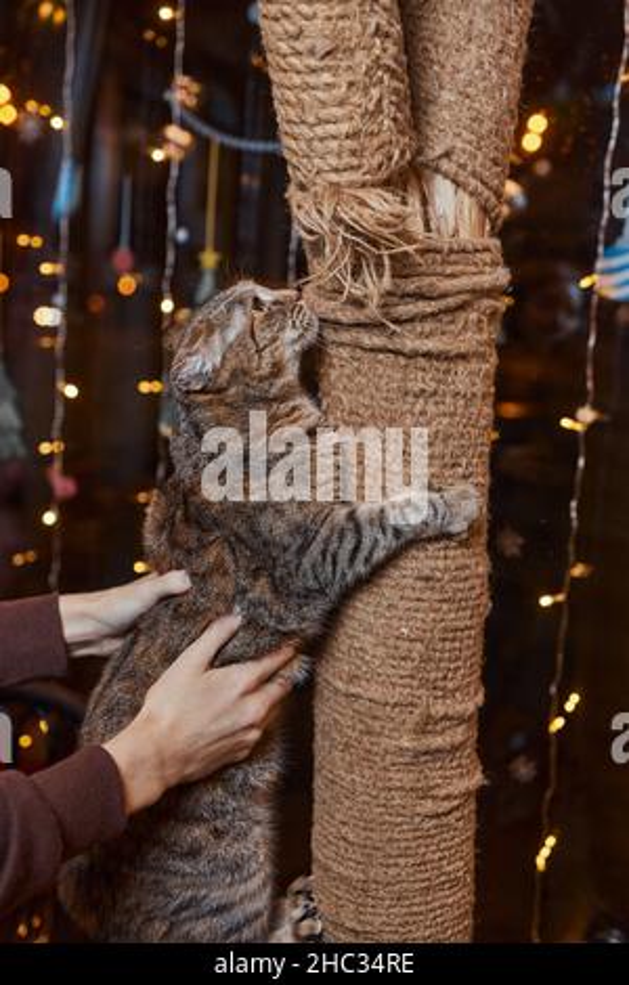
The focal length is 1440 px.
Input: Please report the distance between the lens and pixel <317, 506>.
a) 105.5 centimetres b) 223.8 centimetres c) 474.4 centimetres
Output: a) 105.5 centimetres
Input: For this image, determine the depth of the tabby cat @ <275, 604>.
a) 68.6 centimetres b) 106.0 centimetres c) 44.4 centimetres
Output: b) 106.0 centimetres
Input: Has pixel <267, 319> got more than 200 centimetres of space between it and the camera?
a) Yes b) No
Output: b) No
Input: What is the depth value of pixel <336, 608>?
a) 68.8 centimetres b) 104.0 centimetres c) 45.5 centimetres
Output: b) 104.0 centimetres
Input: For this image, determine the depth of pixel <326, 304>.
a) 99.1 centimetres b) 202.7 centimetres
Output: a) 99.1 centimetres
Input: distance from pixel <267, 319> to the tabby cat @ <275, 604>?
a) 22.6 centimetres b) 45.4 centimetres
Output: a) 22.6 centimetres
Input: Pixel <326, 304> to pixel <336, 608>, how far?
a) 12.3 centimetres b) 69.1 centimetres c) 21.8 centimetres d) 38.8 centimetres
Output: c) 21.8 centimetres
